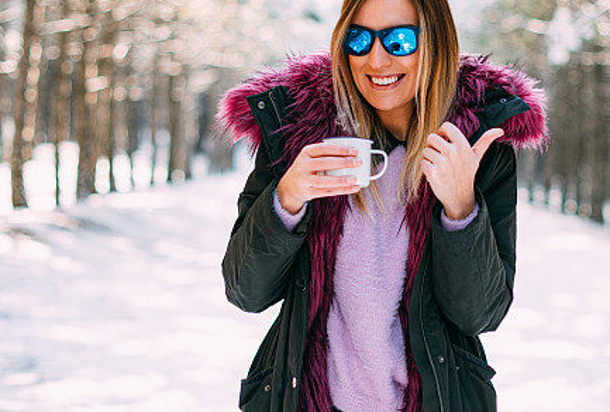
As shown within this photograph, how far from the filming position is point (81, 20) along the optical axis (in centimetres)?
1571

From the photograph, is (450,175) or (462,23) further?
(462,23)

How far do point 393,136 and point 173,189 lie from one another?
26427mm

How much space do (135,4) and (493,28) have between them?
1072 cm

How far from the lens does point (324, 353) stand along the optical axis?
2043mm

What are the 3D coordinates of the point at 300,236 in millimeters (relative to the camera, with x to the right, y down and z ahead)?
(-8, 73, 1883)

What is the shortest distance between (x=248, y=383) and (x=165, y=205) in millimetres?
19454

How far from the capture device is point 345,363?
2.02 meters

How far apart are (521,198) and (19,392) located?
33831mm

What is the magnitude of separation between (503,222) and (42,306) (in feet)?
24.5

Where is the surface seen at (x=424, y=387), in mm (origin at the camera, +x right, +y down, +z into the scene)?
(294, 443, 1887)

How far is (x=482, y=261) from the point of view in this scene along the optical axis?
180 centimetres

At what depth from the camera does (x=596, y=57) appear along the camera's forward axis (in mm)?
18029

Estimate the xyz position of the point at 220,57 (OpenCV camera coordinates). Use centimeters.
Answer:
(-305, -545, 2898)

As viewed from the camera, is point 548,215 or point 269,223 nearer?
point 269,223

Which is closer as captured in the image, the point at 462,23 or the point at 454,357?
the point at 454,357

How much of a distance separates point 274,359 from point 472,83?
900 millimetres

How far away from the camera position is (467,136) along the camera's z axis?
200 cm

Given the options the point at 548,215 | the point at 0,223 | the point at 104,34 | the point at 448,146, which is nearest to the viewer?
the point at 448,146

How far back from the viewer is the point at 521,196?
38.4 m

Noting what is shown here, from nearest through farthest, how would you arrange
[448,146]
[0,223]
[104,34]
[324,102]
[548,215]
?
[448,146], [324,102], [0,223], [104,34], [548,215]

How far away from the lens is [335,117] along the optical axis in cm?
209

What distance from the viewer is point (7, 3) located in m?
25.6
